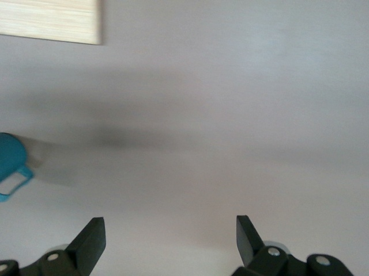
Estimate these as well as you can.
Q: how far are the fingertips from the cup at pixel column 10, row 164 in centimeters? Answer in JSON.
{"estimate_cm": 33.0}
